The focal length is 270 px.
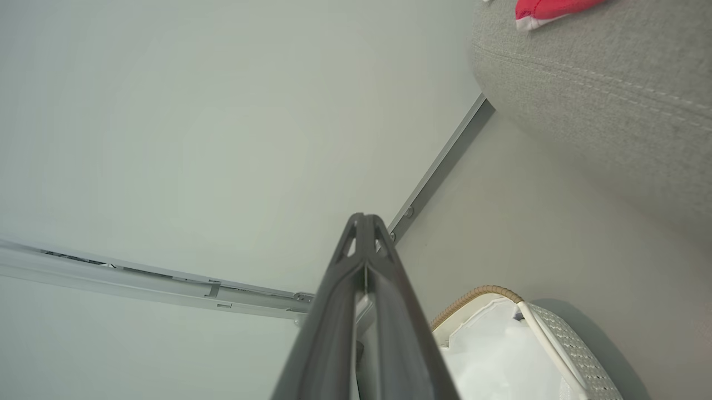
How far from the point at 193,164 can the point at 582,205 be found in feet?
2.518

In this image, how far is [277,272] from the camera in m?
0.850

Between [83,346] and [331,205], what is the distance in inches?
23.83

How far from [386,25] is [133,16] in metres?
0.447

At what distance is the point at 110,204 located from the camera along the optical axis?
0.617 m

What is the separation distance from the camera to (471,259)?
0.613 m

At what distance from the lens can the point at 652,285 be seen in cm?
33.8

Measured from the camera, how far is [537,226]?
0.502 metres

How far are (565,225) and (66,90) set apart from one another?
3.049ft

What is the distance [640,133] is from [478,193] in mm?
516

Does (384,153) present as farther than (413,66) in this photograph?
Yes

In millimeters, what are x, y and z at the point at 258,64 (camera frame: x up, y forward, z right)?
(264, 526, -188)

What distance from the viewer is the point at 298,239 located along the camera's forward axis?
78.9 cm

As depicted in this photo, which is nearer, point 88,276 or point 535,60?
point 535,60

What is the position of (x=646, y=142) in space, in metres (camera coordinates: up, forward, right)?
(0.034, 0.151, 0.170)

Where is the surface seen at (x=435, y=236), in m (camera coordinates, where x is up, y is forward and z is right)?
(-0.101, 0.739, 0.218)

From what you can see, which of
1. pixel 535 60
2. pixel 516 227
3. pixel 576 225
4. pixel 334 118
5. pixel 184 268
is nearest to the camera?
pixel 535 60

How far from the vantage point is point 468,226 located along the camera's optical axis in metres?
0.650

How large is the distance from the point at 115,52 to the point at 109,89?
72 mm

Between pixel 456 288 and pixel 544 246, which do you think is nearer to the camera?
pixel 544 246

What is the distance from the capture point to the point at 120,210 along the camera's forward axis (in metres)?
0.633

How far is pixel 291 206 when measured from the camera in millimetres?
723

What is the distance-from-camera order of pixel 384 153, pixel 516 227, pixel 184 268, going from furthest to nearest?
pixel 184 268, pixel 384 153, pixel 516 227
